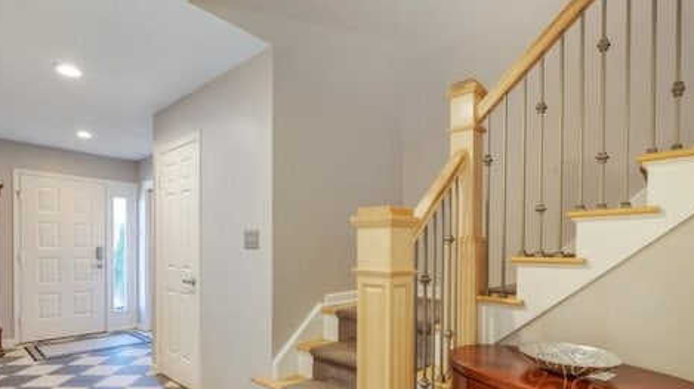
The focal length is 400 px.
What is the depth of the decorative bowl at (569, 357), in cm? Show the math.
Edges: (519, 351), (621, 361)
True size ≈ 34.4 cm
Size in the image = √((621 − 519)² + (361 − 351)²) = 102 px
Distance = focal length × true size / size in the image = 400 × 34.4 / 102 = 134.9 cm
